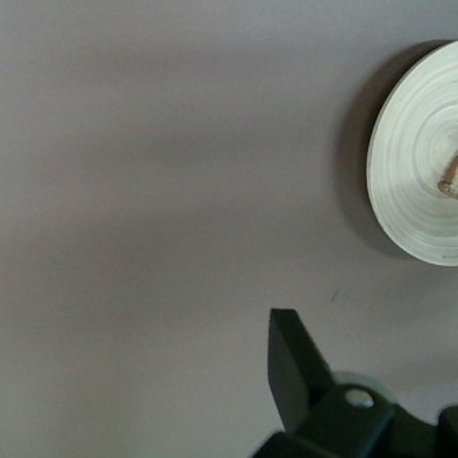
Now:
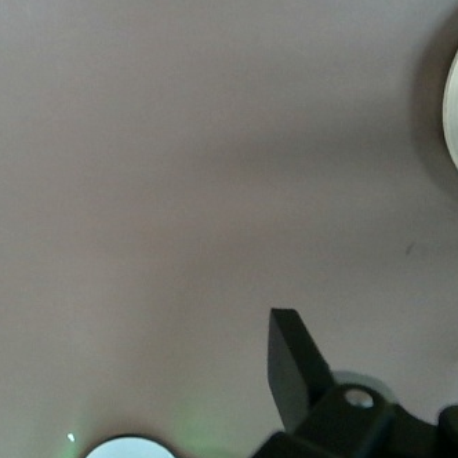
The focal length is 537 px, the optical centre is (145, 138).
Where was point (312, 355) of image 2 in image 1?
on the gripper
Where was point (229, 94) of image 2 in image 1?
[170, 154]
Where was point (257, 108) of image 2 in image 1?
[197, 167]
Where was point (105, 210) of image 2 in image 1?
[42, 276]
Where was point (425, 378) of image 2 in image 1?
hidden
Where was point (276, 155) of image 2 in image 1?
[215, 212]
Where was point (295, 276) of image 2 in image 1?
[232, 329]
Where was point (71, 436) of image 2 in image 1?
out of view
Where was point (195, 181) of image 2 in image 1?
[135, 242]
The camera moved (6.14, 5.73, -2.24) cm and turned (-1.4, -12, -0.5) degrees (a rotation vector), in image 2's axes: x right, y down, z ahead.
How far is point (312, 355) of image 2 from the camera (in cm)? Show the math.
Same point in image 1: it moves with the camera, so can't triangulate
Estimated depth ≈ 12.3 cm
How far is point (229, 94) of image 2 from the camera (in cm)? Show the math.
Same point in image 1: (170, 154)
Lens distortion: small
With the camera's turn undone = (170, 154) rotated by (1.4, 12, 0.5) degrees = (285, 142)
Disparity in x = 285 - 229 = 56 px
Pixels from centre = 285 - 145 = 140 px
Depth = (focal length · move right - pixels from centre · move ahead) / disparity = (537 · 6.14 - 140 · (-2.24)) / 56 = (3297.18 - (-313.6)) / 56 = 3610.78 / 56 = 64.5 cm
